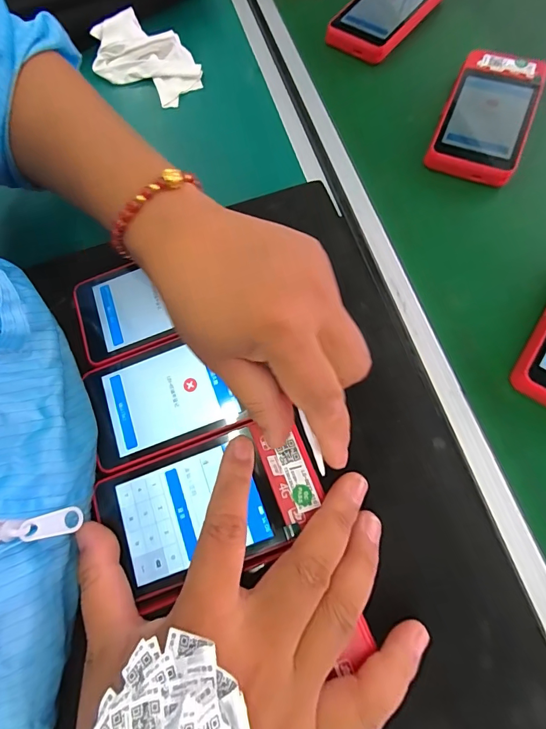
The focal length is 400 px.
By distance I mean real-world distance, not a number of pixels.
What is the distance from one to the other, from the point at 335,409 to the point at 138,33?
415mm

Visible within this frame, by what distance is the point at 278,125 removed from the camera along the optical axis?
1.319ft

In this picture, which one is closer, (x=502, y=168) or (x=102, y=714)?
(x=102, y=714)

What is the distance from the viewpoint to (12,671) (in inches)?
6.36

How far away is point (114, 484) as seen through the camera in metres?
0.222

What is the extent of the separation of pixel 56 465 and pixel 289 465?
4.58 inches

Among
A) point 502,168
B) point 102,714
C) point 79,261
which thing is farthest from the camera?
point 502,168

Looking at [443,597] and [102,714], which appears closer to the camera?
[102,714]

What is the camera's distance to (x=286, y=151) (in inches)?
16.73

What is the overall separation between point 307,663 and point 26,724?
0.115 meters

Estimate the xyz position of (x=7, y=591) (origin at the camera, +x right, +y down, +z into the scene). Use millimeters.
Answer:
(-112, 92, 163)

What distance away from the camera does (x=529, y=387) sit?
0.280 metres

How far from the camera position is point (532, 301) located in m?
0.316

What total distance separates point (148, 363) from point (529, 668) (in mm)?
233

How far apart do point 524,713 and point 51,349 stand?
276mm

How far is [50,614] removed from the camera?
18.1 cm

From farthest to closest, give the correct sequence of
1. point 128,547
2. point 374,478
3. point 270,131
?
point 270,131 → point 374,478 → point 128,547

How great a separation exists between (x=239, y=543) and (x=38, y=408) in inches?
4.44

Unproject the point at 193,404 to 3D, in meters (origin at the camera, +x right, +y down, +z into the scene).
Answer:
(-0.051, 0.021, 0.233)

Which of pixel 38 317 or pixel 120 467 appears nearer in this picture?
pixel 38 317

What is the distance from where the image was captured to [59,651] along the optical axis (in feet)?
0.617

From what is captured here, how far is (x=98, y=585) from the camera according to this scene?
19.2 cm

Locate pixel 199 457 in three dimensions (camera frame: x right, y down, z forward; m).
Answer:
(-0.045, 0.048, 0.226)
